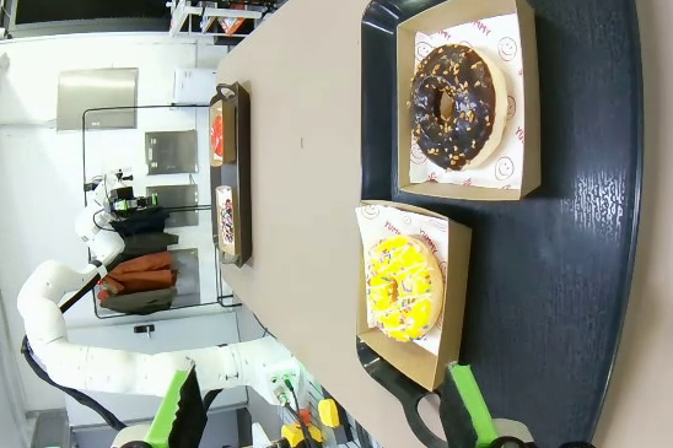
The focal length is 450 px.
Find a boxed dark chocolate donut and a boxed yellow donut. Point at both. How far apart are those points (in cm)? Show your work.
Boxed dark chocolate donut: pixel (467, 142), depth ≈ 29.0 cm
Boxed yellow donut: pixel (415, 249), depth ≈ 36.5 cm
Gap across the image ≈ 7.6 cm
Depth gap = 36.5 - 29.0 = 7.5 cm
Distance = sqrt(gap across the image^2 + depth gap^2) = sqrt(7.6^2 + 7.5^2) = 10.7 cm
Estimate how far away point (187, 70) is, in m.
3.943
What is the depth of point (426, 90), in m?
0.315
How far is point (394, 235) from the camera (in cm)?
39.3
